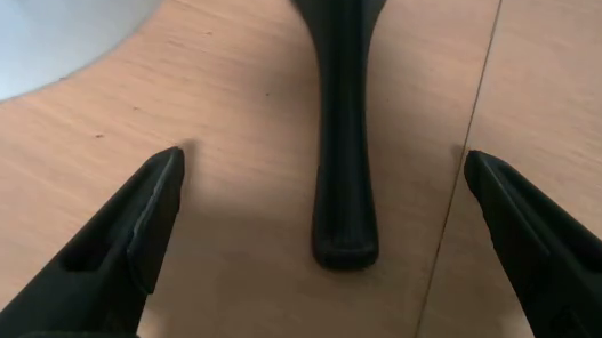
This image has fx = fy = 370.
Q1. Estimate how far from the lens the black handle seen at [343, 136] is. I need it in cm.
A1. 13.3cm

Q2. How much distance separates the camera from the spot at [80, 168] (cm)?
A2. 13.9cm

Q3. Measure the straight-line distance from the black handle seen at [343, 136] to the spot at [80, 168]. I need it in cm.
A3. 9.8cm

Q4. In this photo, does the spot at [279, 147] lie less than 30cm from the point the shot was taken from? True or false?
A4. true

